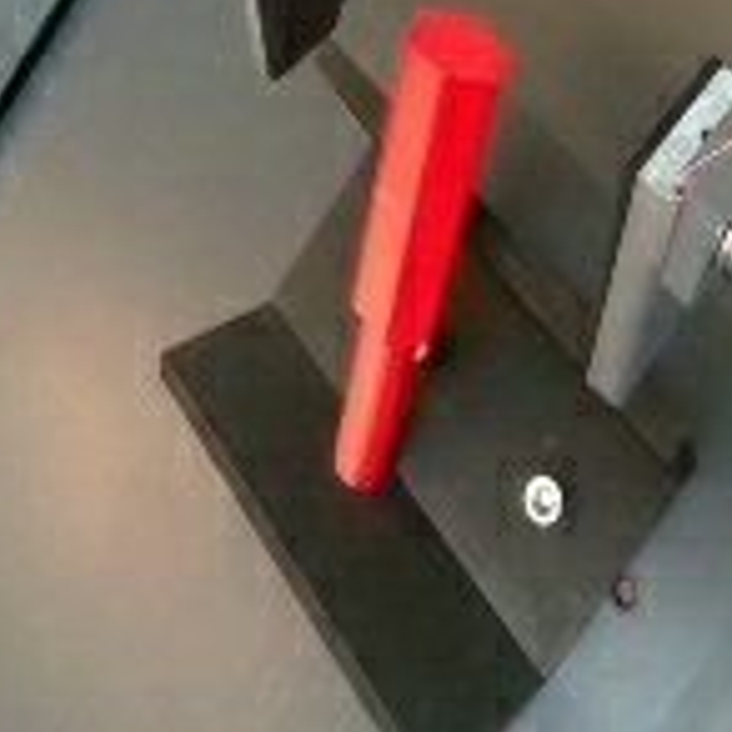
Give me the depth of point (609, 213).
~21.8 centimetres
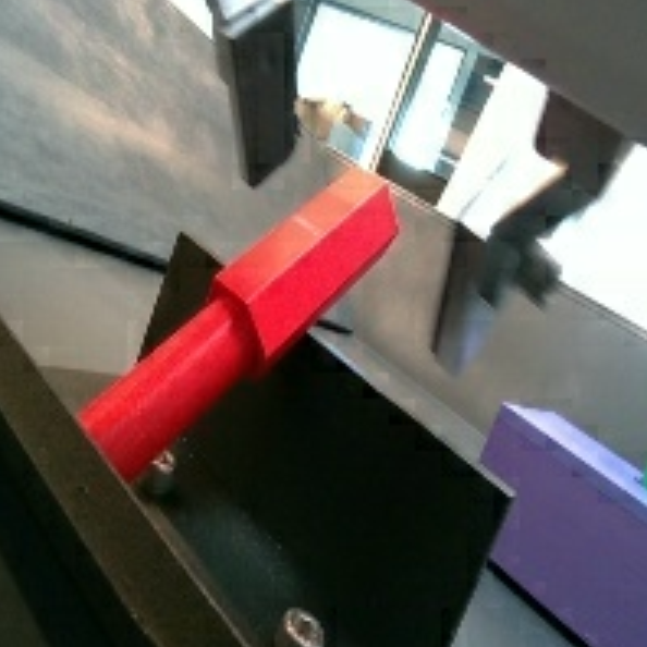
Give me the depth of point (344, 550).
~12.7 centimetres
